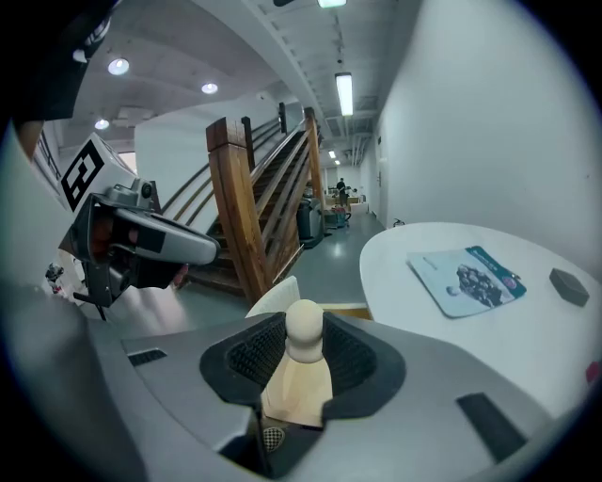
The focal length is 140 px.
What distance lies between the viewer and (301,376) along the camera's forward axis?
0.23 meters

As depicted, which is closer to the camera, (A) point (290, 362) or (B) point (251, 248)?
(A) point (290, 362)

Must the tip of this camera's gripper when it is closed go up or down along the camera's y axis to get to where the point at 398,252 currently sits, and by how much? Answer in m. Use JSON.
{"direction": "up", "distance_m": 0.037}

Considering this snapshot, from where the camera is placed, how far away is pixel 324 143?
12.871 ft

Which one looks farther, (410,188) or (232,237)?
(410,188)

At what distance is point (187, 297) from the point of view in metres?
1.25

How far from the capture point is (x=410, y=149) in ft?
3.71

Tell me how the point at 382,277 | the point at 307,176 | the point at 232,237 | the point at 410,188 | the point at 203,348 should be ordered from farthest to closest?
1. the point at 307,176
2. the point at 410,188
3. the point at 232,237
4. the point at 382,277
5. the point at 203,348

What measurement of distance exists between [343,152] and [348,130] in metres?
0.94

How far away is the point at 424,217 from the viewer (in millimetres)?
1033

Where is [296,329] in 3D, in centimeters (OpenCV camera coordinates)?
(-0.8, 7.1, 10.7)

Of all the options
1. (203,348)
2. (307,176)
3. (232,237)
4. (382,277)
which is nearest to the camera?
(203,348)

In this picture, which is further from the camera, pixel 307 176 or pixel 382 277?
pixel 307 176

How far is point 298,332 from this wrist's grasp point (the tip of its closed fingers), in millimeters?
21

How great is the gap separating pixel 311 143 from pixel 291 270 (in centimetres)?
218.3

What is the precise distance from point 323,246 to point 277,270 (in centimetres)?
107.2

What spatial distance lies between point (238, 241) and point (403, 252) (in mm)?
772

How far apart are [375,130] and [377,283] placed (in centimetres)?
381.5

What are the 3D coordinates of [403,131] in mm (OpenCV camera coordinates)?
(1121, -1283, 1179)

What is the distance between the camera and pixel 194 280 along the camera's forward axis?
1.45m

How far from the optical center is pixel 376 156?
2836mm

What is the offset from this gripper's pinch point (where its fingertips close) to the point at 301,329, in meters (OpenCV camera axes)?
(0.003, 0.018, 0.001)

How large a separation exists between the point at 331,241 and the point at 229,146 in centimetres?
210.2

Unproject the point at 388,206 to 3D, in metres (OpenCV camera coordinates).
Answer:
(1.469, -0.651, 2.272)

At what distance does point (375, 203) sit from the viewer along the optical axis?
3.61 m

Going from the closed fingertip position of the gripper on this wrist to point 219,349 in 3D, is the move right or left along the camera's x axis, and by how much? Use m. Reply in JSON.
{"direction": "left", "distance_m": 0.031}

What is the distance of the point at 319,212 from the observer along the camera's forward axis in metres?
2.27
